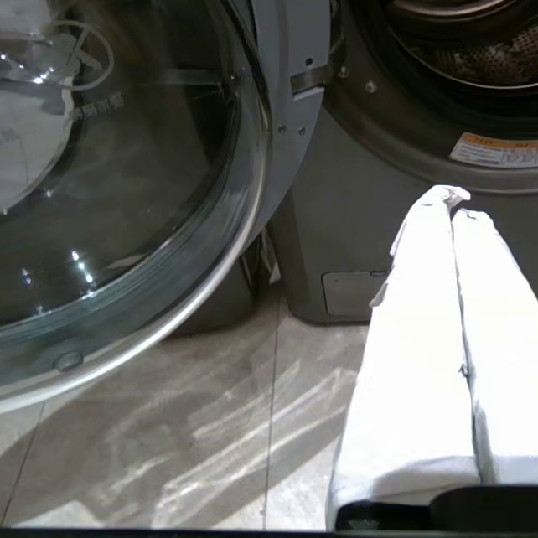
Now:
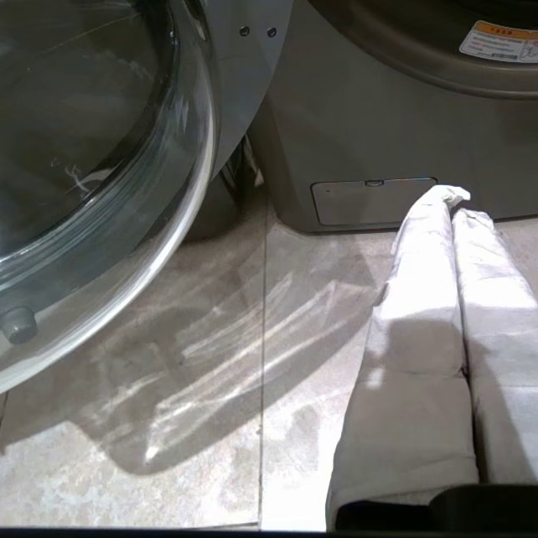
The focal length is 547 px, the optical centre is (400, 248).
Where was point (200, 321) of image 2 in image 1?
[212, 404]
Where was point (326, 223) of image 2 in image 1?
[333, 313]
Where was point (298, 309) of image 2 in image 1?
[305, 394]
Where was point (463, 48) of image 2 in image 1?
[453, 155]
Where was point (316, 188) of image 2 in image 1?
[326, 278]
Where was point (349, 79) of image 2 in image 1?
[359, 178]
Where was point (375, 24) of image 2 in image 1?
[382, 134]
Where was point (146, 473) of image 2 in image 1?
out of view
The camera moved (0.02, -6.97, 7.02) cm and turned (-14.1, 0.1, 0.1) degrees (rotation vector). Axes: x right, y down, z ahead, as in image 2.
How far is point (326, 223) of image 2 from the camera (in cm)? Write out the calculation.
Same point in image 1: (333, 313)
Lens distortion: small
With the camera's turn undone = (333, 313) rotated by (14.1, -0.1, -0.1) degrees = (332, 178)
Parallax in y = 178 - 223 = -45 px
Pixels from centre = 178 - 248 = -70 px
Depth = (focal length · move down - pixels from centre · move ahead) / parallax = (547 · (-6.97) - (-70) · 7.02) / (-45) = (-3812.59 - (-491.4)) / (-45) = -3321.19 / (-45) = 73.8 cm
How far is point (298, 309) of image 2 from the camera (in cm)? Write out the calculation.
Same point in image 1: (305, 394)
Lens distortion: small
With the camera's turn undone = (305, 394) rotated by (14.1, -0.1, -0.1) degrees = (307, 256)
Parallax in y = 256 - 309 = -53 px
Pixels from centre = 256 - 248 = 8 px
Depth = (focal length · move down - pixels from centre · move ahead) / parallax = (547 · (-6.97) - 8 · 7.02) / (-53) = (-3812.59 - 56.16) / (-53) = -3868.75 / (-53) = 73.0 cm
